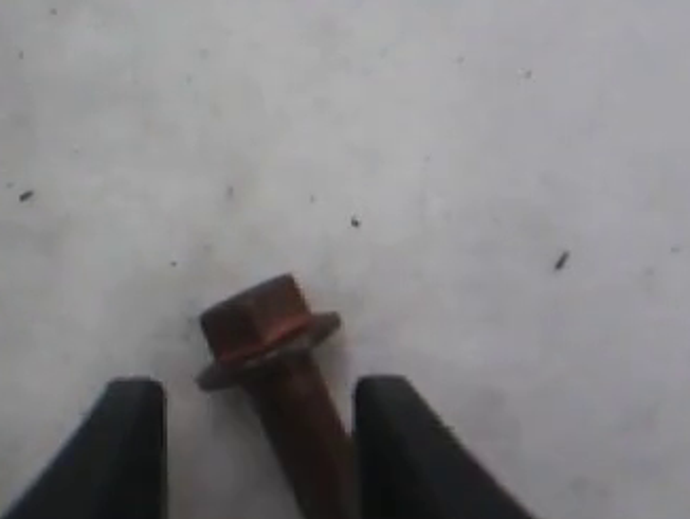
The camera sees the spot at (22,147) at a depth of 14.3 centimetres.
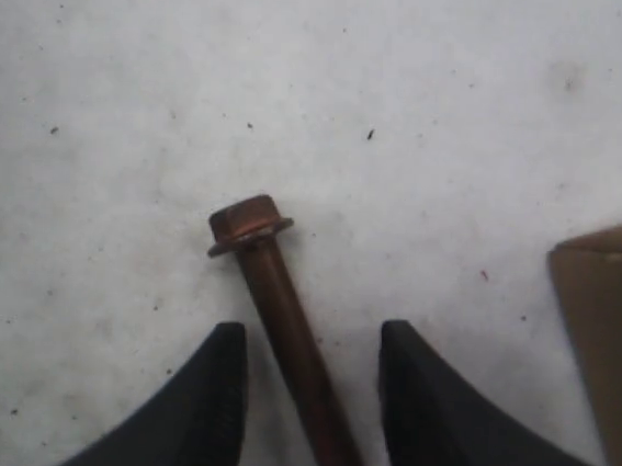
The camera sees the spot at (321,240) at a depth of 12.9 centimetres.
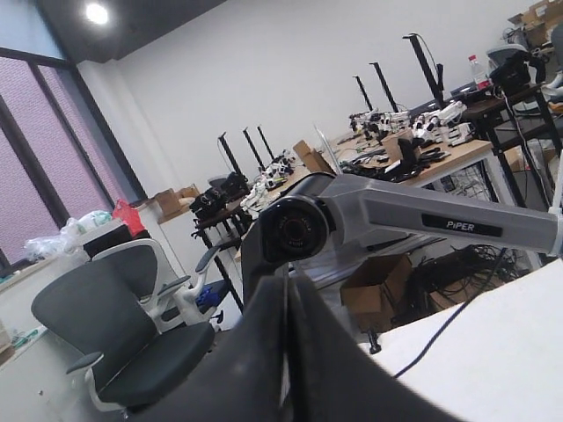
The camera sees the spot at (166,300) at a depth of 251.9 centimetres.
